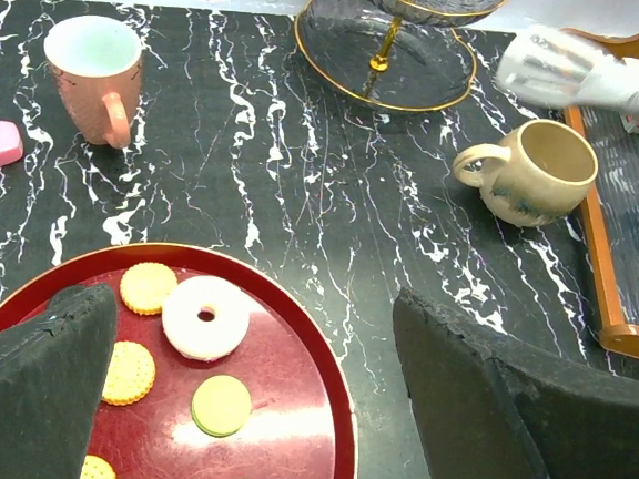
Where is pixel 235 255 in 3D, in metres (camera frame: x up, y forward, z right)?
(-0.015, 0.444, -0.079)

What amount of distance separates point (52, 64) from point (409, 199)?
37.5 centimetres

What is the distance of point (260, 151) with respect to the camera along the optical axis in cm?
52.0

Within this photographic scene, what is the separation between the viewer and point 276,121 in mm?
550

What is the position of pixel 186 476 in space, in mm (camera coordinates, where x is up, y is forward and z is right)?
(-171, 336, -96)

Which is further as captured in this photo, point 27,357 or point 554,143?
point 554,143

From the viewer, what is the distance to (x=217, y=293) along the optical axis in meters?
0.388

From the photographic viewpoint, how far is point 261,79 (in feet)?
1.901

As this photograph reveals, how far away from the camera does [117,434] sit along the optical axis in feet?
1.102

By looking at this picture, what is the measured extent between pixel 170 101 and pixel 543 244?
0.443m

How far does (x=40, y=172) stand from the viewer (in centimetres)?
43.3

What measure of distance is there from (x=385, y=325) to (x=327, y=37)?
401 millimetres

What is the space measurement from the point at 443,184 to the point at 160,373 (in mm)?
370

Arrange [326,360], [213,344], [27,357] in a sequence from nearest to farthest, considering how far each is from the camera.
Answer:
1. [27,357]
2. [213,344]
3. [326,360]

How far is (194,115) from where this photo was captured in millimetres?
521

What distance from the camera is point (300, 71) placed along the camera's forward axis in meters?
0.605

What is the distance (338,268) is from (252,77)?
0.271 meters

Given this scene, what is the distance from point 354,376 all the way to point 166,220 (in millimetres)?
223

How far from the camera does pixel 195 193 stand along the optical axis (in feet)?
1.536

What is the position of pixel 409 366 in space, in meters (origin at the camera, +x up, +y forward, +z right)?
(-0.035, 0.136, 0.025)

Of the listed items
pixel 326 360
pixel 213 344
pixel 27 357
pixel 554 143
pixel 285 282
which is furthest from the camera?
pixel 554 143

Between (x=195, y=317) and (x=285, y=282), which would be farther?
(x=285, y=282)

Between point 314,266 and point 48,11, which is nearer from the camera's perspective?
point 314,266
